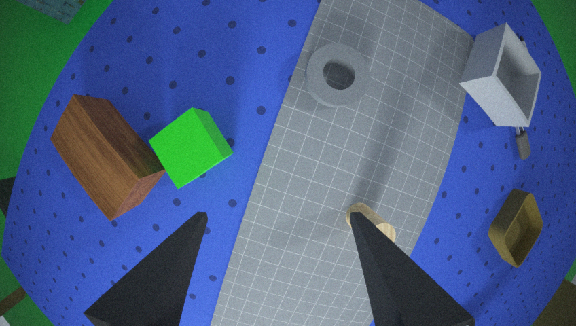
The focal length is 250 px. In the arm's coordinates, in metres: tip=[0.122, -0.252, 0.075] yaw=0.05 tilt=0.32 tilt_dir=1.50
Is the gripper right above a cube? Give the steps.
Cube: pixel (190, 146)
Going straight down, the gripper lands at: (276, 174)
Gap right in the image ≈ -0.072 m
Gap up in the image ≈ 0.033 m
Image right, in the arm's axes = (cos(yaw), sin(yaw)) = (cos(0.05), sin(0.05)) = (0.999, 0.050)
Image up, in the arm's axes = (-sin(yaw), cos(yaw)) = (-0.050, 0.999)
Move = gap right · image right + gap up · image up = -0.072 · (0.999, 0.050) + 0.033 · (-0.050, 0.999) = (-0.074, 0.029) m
New position = tip + move = (0.122, -0.252) + (-0.074, 0.029) = (0.048, -0.223) m
Length of the move = √((-0.074)² + 0.029²) = 0.079 m
Lined up (within 0.02 m)? 0.079 ≥ 0.02, so no
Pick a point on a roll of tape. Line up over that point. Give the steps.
Roll of tape: pixel (346, 61)
Going straight down, the gripper lands at: (276, 174)
Gap right in the image ≈ 0.068 m
Gap up in the image ≈ 0.114 m
Image right, in the arm's axes = (cos(yaw), sin(yaw)) = (cos(0.05), sin(0.05)) = (0.999, 0.050)
Image up, in the arm's axes = (-sin(yaw), cos(yaw)) = (-0.050, 0.999)
Move = gap right · image right + gap up · image up = 0.068 · (0.999, 0.050) + 0.114 · (-0.050, 0.999) = (0.062, 0.117) m
New position = tip + move = (0.122, -0.252) + (0.062, 0.117) = (0.184, -0.135) m
Length of the move = √(0.062² + 0.117²) = 0.132 m
Lined up before moving (within 0.02 m)? 0.132 ≥ 0.02, so no
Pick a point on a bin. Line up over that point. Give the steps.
Bin: pixel (509, 73)
Going straight down, the gripper lands at: (276, 174)
Gap right in the image ≈ 0.340 m
Gap up in the image ≈ 0.144 m
Image right, in the arm's axes = (cos(yaw), sin(yaw)) = (cos(0.05), sin(0.05)) = (0.999, 0.050)
Image up, in the arm's axes = (-sin(yaw), cos(yaw)) = (-0.050, 0.999)
Move = gap right · image right + gap up · image up = 0.340 · (0.999, 0.050) + 0.144 · (-0.050, 0.999) = (0.332, 0.161) m
New position = tip + move = (0.122, -0.252) + (0.332, 0.161) = (0.454, -0.091) m
Length of the move = √(0.332² + 0.161²) = 0.369 m
Lined up before moving (within 0.02 m)? 0.369 ≥ 0.02, so no
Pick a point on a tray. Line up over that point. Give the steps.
Tray: pixel (519, 230)
Going straight down, the gripper lands at: (276, 174)
Gap right in the image ≈ 0.414 m
Gap up in the image ≈ -0.110 m
Image right, in the arm's axes = (cos(yaw), sin(yaw)) = (cos(0.05), sin(0.05)) = (0.999, 0.050)
Image up, in the arm's axes = (-sin(yaw), cos(yaw)) = (-0.050, 0.999)
Move = gap right · image right + gap up · image up = 0.414 · (0.999, 0.050) + (-0.110) · (-0.050, 0.999) = (0.419, -0.089) m
New position = tip + move = (0.122, -0.252) + (0.419, -0.089) = (0.541, -0.341) m
Length of the move = √(0.419² + (-0.089)²) = 0.428 m
Lined up before moving (within 0.02 m)? 0.428 ≥ 0.02, so no
